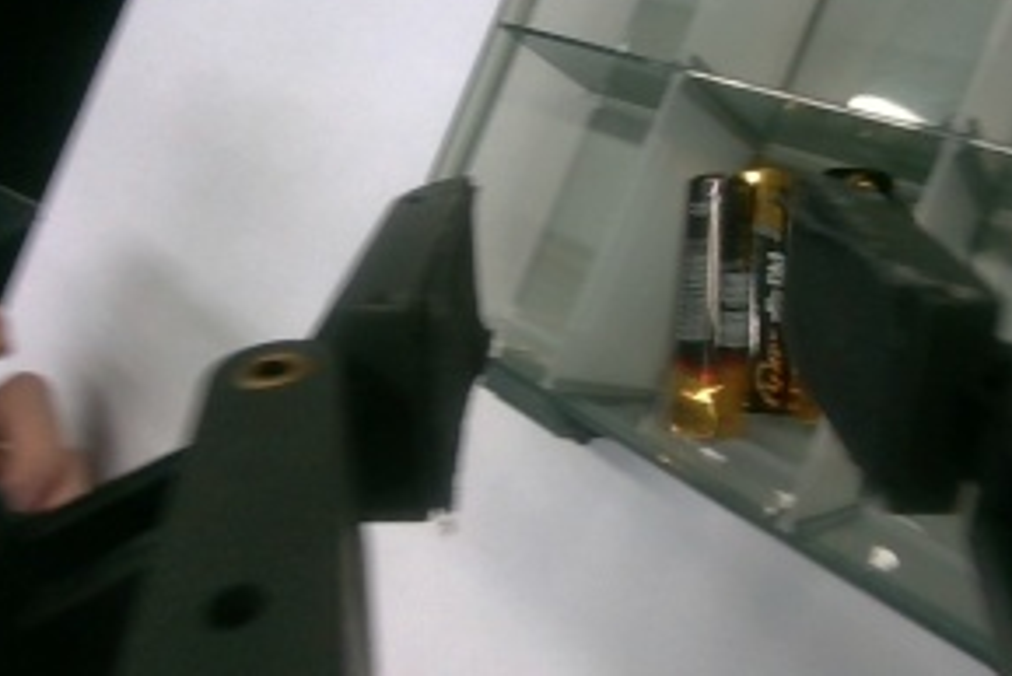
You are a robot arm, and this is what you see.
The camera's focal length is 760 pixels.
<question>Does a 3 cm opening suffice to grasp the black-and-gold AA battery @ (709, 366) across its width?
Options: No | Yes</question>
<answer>Yes</answer>
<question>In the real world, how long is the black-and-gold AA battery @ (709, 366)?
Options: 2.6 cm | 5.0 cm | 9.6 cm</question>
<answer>5.0 cm</answer>
